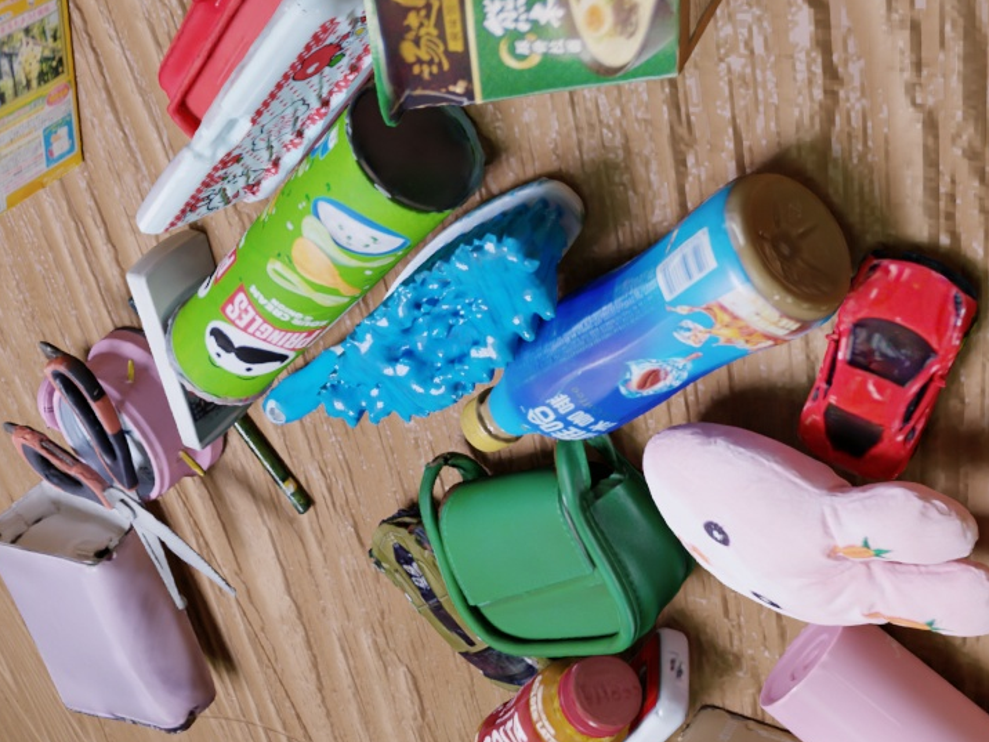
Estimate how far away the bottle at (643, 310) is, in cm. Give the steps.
Edge pixels: (471, 445), (835, 216)
Actual size parallel to the image plane ≈ 19.0 cm
Size in pixels = √((835 - 471)² + (445 - 216)²) = 430 px
Focal length ≈ 1270 px
Depth = focal length × actual size / size in pixels = 1270 × 19.0 / 430 = 56.1 cm
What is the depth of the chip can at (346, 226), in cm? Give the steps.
Edge pixels: (184, 386), (463, 109)
Actual size parallel to the image plane ≈ 20.2 cm
Size in pixels = √((463 - 184)² + (386 - 109)²) = 393 px
Depth = focal length × actual size / size in pixels = 1270 × 20.2 / 393 = 65.3 cm
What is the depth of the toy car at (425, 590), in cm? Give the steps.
Edge pixels: (383, 519), (523, 685)
Actual size parallel to the image plane ≈ 13.2 cm
Size in pixels = √((523 - 383)² + (685 - 519)²) = 217 px
Depth = focal length × actual size / size in pixels = 1270 × 13.2 / 217 = 77.3 cm
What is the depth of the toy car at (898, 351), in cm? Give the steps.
Edge pixels: (933, 258), (836, 468)
Actual size parallel to the image plane ≈ 9.3 cm
Size in pixels = √((933 - 836)² + (468 - 258)²) = 231 px
Depth = focal length × actual size / size in pixels = 1270 × 9.3 / 231 = 51.1 cm
